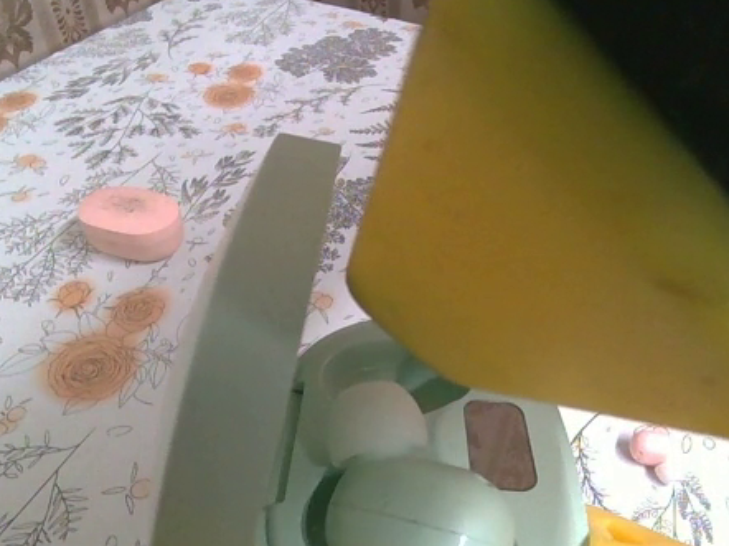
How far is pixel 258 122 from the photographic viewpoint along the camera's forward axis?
1.650ft

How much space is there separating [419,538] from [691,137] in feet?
0.17

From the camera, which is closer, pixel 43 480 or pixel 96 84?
pixel 43 480

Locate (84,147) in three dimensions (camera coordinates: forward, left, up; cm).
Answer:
(47.2, 19.7, 8.8)

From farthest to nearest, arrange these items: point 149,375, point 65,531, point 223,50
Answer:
point 223,50, point 149,375, point 65,531

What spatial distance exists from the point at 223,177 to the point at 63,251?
0.370 feet

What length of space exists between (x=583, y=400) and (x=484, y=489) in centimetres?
3.0

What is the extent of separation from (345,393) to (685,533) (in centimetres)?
23.9

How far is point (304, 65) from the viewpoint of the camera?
57.8 centimetres

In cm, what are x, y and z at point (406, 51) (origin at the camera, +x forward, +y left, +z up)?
(60.5, -4.0, 20.4)

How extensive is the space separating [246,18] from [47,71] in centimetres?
19.2

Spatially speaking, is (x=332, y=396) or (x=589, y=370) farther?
(x=332, y=396)

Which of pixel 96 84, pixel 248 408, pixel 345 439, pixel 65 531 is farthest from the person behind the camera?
pixel 96 84

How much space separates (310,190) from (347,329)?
3.7cm

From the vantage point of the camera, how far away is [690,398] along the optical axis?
0.125 ft

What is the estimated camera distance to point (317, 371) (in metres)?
0.09

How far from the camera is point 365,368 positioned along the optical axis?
3.88 inches

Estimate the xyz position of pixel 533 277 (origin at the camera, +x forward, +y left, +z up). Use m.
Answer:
(0.038, -0.010, 0.000)

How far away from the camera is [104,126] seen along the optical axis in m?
0.49

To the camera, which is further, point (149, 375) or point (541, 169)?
point (149, 375)

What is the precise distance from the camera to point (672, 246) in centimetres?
3.1

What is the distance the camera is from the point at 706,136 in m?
0.03

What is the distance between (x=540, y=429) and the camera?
8.4cm
